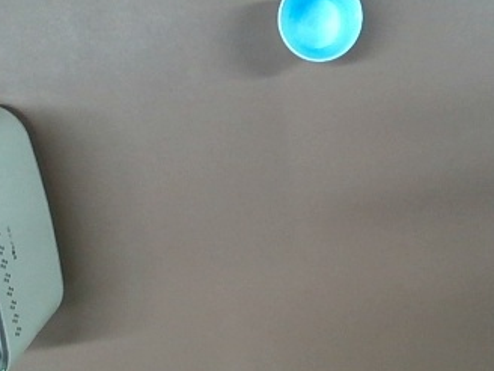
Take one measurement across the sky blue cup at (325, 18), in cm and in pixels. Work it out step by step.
Actual span ≈ 8.0 cm
Edge pixels: (277, 18), (362, 18)
Span in the image = 362 − 277 = 85 px
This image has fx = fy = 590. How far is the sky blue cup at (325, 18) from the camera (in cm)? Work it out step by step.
Depth = focal length × actual span ÷ span in the image = 590 × 8.0 ÷ 85 = 55.5 cm
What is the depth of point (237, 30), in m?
0.615
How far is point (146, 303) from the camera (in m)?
0.683
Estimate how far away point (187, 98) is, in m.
0.630
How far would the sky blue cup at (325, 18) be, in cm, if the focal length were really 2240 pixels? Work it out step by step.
Depth = focal length × actual span ÷ span in the image = 2240 × 8.0 ÷ 85 = 210.8 cm
